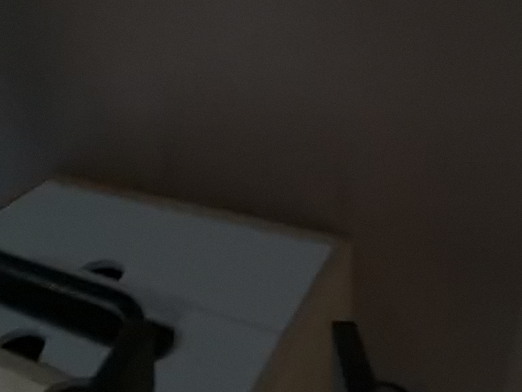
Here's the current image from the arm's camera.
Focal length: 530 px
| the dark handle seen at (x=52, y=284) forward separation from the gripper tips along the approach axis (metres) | 0.20 |
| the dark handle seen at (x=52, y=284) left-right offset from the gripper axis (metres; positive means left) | 0.14 |
